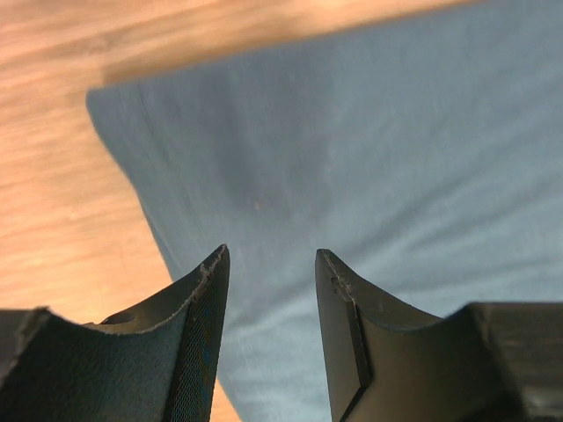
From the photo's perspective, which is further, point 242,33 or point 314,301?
point 314,301

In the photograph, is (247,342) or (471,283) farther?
(247,342)

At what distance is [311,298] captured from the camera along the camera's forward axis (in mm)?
205

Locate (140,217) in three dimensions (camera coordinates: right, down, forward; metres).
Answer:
(-0.073, 0.002, 0.177)

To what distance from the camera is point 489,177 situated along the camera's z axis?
0.17m

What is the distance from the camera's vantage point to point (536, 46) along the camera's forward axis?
14.1cm

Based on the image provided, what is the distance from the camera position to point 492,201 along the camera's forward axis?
176 mm

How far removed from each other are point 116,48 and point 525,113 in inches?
7.07

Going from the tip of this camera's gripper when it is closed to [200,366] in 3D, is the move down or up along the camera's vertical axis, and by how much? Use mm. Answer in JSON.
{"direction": "down", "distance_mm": 21}

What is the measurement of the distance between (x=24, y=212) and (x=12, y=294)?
0.198 feet

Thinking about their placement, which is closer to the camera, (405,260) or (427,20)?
(427,20)

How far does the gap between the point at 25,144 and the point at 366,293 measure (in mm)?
164

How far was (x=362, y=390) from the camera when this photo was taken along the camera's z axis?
0.231 ft

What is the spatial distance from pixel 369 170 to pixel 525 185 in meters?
0.08

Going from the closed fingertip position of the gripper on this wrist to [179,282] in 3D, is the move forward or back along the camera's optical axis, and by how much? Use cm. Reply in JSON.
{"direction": "back", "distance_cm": 4.7}

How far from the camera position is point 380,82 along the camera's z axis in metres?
0.15

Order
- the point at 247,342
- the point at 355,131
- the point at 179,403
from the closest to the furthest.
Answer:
1. the point at 179,403
2. the point at 355,131
3. the point at 247,342

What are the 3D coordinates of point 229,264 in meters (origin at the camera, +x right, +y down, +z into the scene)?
(-0.021, 0.021, 0.138)

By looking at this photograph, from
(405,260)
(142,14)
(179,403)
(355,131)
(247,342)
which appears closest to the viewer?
(179,403)

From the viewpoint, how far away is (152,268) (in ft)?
0.63

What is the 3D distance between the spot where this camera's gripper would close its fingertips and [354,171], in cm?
5.7

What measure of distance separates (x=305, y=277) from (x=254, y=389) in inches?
4.26

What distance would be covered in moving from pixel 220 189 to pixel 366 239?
0.08 meters

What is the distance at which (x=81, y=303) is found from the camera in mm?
205

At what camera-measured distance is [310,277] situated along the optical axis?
19.7 cm

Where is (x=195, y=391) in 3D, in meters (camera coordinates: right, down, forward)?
(-0.021, 0.043, 0.083)

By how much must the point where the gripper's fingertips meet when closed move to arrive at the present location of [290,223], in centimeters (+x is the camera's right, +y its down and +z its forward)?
(0.8, -1.3, 3.0)
